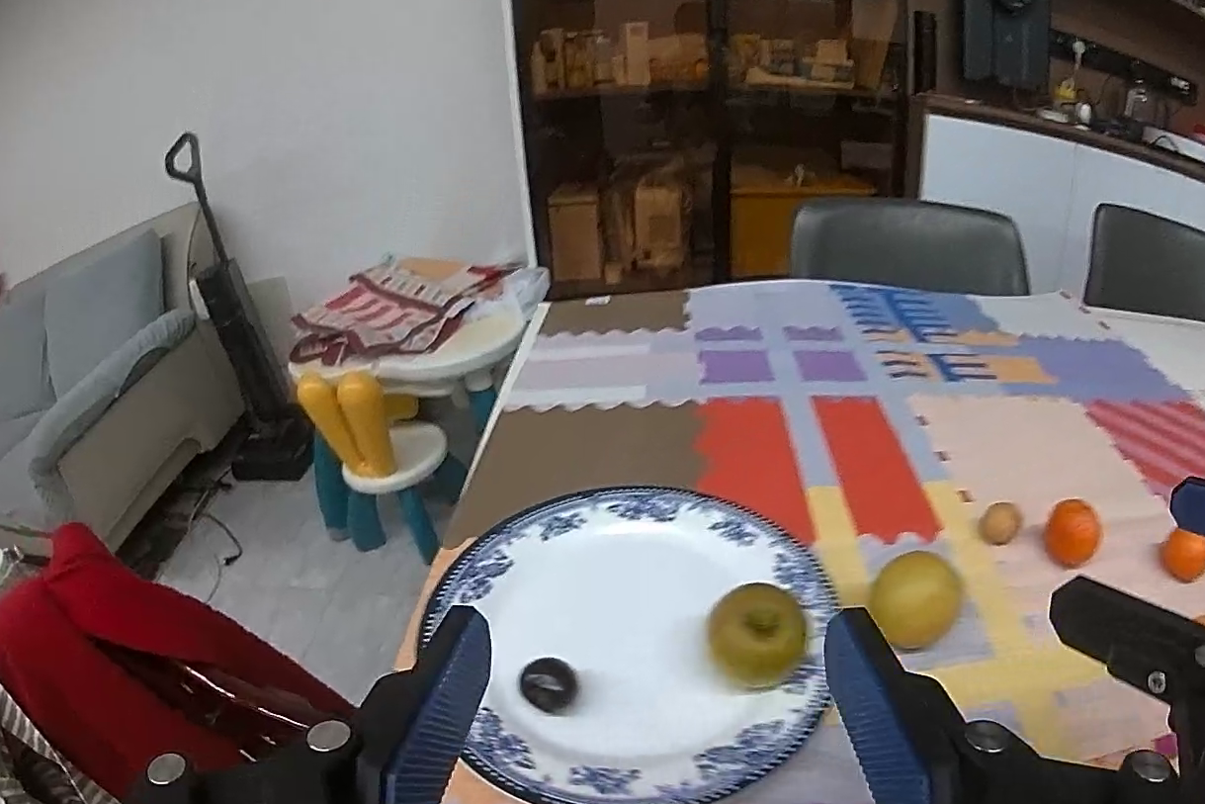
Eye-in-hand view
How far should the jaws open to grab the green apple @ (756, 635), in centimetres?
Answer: 4.6 cm
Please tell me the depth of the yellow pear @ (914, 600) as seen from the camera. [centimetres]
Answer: 26.7 cm
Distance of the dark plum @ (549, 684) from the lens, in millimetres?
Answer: 255 mm
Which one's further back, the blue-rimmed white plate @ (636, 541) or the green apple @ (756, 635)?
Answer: the blue-rimmed white plate
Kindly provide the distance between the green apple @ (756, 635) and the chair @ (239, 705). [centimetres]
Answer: 32.2 cm
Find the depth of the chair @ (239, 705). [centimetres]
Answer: 29.7 cm
